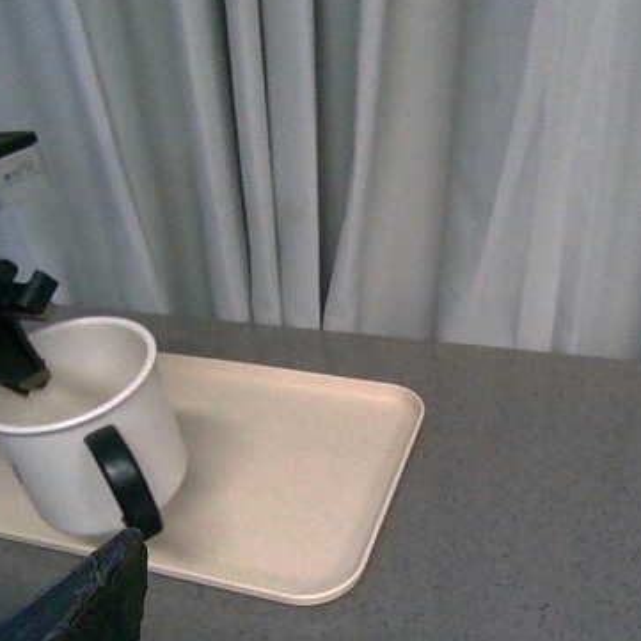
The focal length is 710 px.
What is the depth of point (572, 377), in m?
0.606
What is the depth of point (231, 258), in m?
0.661
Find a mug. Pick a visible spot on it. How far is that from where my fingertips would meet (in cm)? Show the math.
Where the fingertips would meet: pixel (437, 554), depth ≈ 10.0 cm
Mug: pixel (91, 441), depth ≈ 35.4 cm
Forward = object depth - fingertip depth = 35.4 - 10.0 = 25.4 cm
Right of the fingertips ≈ -15.4 cm
Down from the fingertips ≈ 0.0 cm
Total distance = √(forward² + right² + down²) = √(25.4² + (-15.4)² + 0.0²) = 29.7 cm
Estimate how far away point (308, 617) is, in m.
0.390
